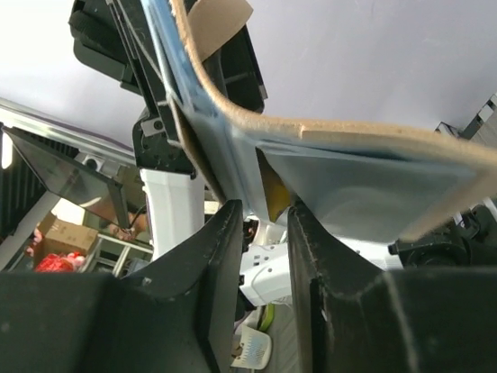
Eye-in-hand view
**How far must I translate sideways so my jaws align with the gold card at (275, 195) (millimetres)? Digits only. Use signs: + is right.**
+5

